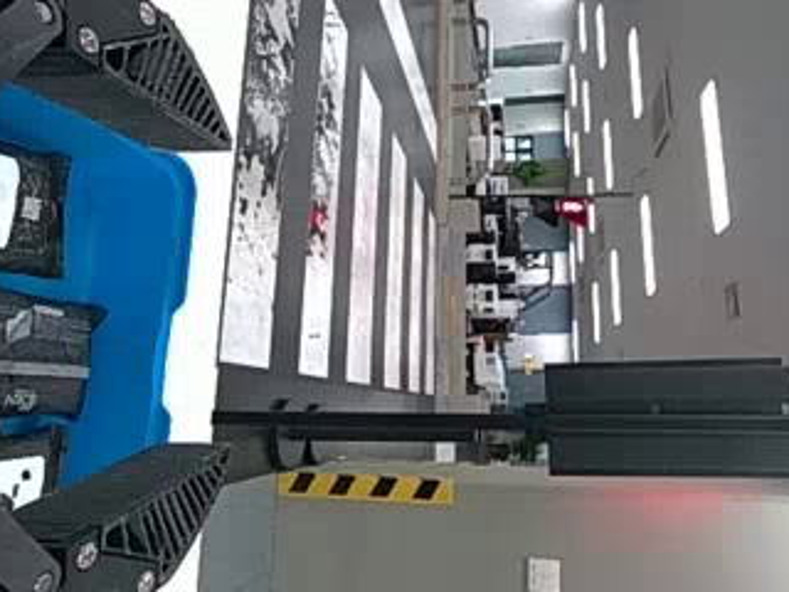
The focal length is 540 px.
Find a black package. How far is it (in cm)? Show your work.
Position in the image: (18, 176)
Opposite edges: (15, 269), (21, 148)
Span in the image = √((21 − 15)² + (269 − 148)²) = 121 px
Real span ≈ 7.7 cm
Depth = focal length × real span ÷ span in the image = 540 × 7.7 ÷ 121 = 34.4 cm
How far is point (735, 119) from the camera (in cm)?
368.0
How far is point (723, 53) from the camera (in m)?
3.86
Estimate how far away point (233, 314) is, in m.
2.10
